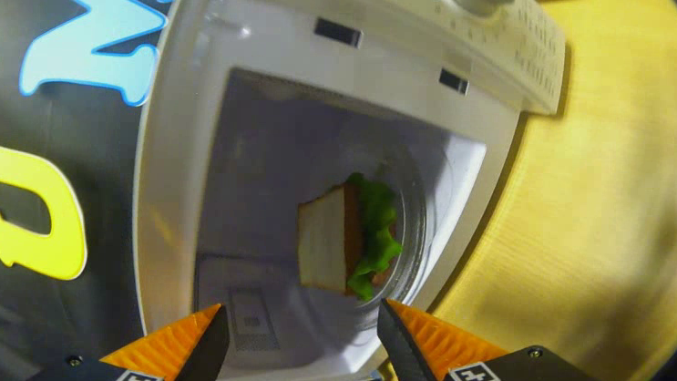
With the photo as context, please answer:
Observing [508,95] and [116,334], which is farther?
[116,334]

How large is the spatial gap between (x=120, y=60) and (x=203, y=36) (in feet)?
1.317

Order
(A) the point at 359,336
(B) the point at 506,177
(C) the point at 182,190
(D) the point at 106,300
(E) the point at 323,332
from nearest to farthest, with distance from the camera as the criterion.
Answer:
1. (C) the point at 182,190
2. (B) the point at 506,177
3. (A) the point at 359,336
4. (E) the point at 323,332
5. (D) the point at 106,300

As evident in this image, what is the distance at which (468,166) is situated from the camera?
0.198 metres

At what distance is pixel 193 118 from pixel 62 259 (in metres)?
0.522

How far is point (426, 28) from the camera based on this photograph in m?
0.101

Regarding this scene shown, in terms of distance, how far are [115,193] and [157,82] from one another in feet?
1.267

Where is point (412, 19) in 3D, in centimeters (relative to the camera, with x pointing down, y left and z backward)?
(-7.8, -3.3, -9.6)

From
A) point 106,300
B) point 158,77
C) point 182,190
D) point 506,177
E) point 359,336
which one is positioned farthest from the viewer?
point 106,300

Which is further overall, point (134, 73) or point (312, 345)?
point (134, 73)

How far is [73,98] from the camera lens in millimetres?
292

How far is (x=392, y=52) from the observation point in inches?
4.76

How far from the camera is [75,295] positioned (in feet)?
1.216

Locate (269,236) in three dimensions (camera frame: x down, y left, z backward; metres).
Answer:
(0.086, 0.111, -0.458)

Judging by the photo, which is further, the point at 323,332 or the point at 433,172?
the point at 323,332

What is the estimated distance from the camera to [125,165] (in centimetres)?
35.2

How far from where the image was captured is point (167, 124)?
9.7 cm

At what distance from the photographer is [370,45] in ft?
0.378

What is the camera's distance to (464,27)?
101mm

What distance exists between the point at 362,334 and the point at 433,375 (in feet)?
0.671

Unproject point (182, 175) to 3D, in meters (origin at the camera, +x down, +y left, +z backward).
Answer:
(-0.007, 0.066, -0.111)

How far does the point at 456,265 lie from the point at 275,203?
11.92 inches

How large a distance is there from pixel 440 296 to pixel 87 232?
52.3cm
